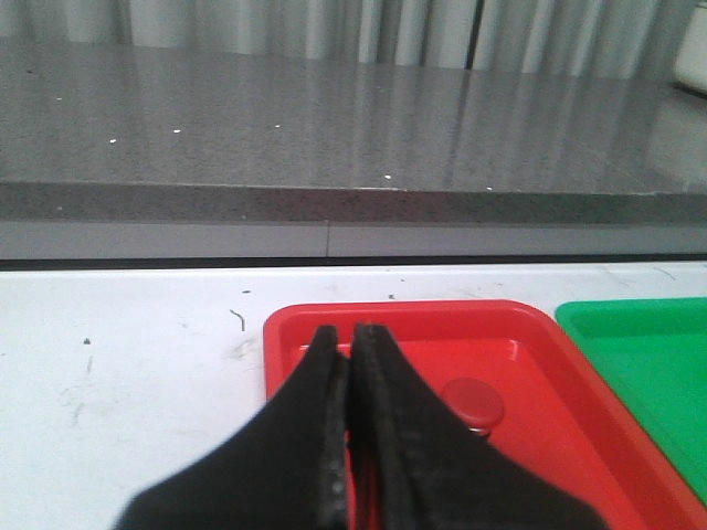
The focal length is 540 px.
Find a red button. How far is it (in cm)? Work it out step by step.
Position in the image: (475, 400)
Opposite edges: (454, 380), (497, 423)
Span in pixels = sqrt((497 - 454)**2 + (423 - 380)**2) = 61 px
Actual span ~ 3.6 cm
Distance = focal length * actual span / span in pixels = 540 * 3.6 / 61 = 31.9 cm
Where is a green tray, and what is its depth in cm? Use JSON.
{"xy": [646, 345], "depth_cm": 52.7}
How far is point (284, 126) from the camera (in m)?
0.73
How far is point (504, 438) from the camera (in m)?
0.41
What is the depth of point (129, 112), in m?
0.71
